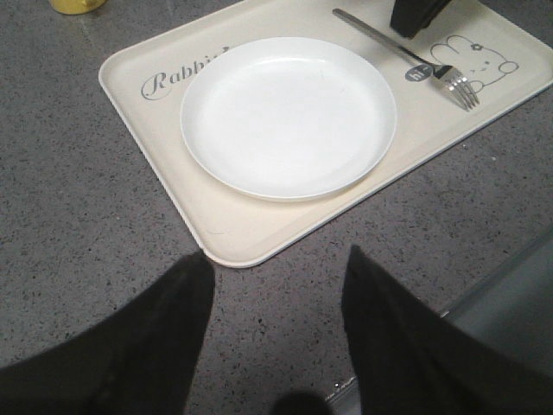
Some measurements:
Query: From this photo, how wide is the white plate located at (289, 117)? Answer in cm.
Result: about 18.1 cm
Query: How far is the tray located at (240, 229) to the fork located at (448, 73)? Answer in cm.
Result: about 23.8 cm
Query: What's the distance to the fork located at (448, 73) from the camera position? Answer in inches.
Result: about 15.3 in
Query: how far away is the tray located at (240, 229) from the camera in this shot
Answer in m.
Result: about 0.319 m
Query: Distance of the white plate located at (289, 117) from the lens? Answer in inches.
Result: about 14.8 in
